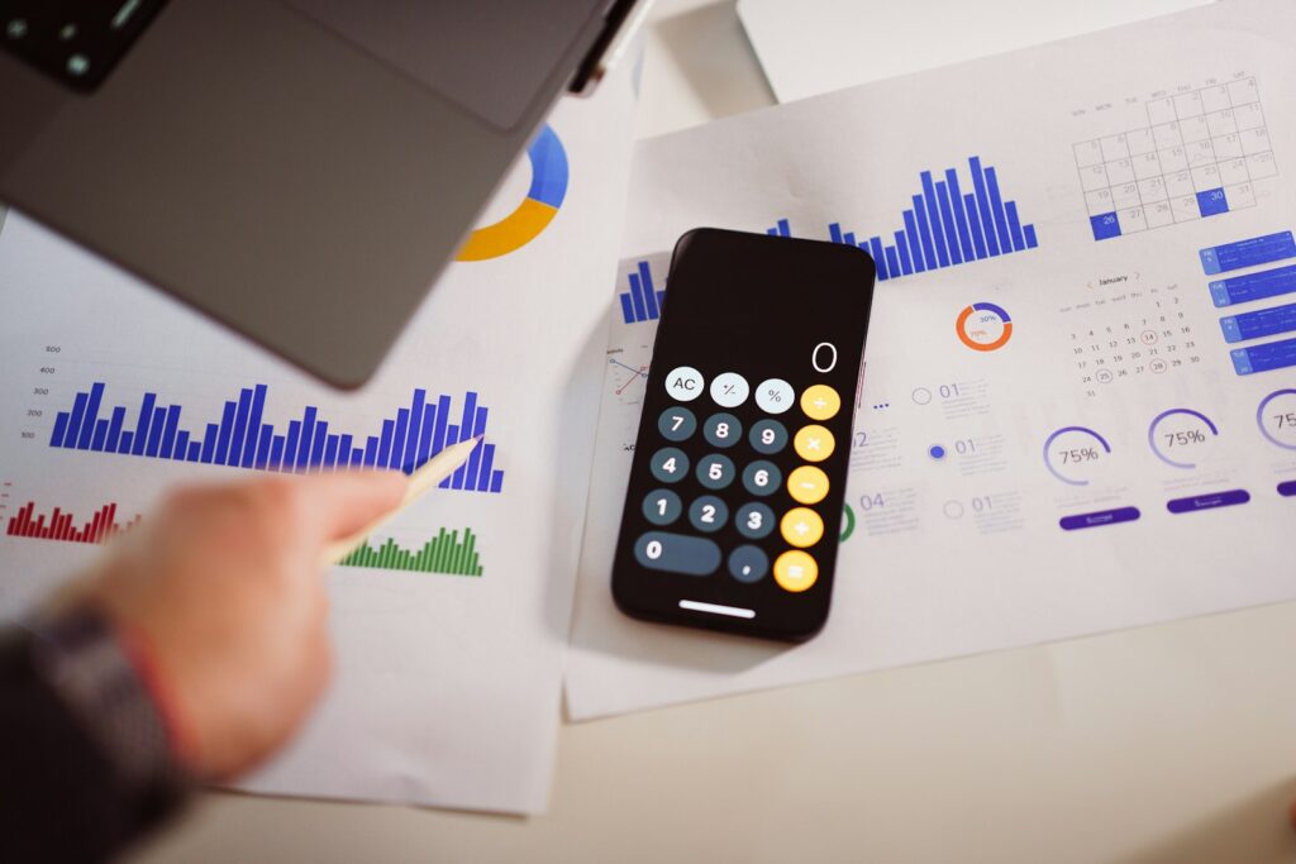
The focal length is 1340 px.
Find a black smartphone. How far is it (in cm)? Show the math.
Location: (744, 434)
Edges: (713, 629), (778, 239)
Apparent size = sqrt((778 - 713)^2 + (629 - 239)^2) = 395 px
Physical size: about 14.0 cm
Distance = focal length * physical size / apparent size = 1340 * 14.0 / 395 = 47.5 cm
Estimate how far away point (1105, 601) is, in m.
0.456
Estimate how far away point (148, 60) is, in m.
0.383
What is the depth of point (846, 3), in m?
0.524
